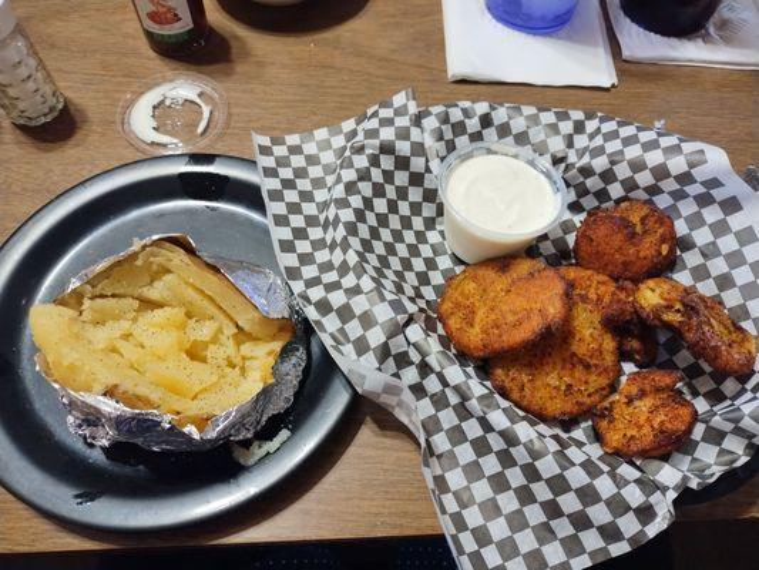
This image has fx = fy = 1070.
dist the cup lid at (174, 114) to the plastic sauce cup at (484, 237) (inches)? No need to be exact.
That's roughly 9 in.
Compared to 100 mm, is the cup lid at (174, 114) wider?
no
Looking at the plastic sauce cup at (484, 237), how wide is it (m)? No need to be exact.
Close to 0.07 m.
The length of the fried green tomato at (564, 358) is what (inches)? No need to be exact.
Somewhere around 3 in.
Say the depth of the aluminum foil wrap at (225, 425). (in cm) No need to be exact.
The camera is 50 cm from the aluminum foil wrap at (225, 425).
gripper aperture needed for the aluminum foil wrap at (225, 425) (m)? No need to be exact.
About 0.10 m across.
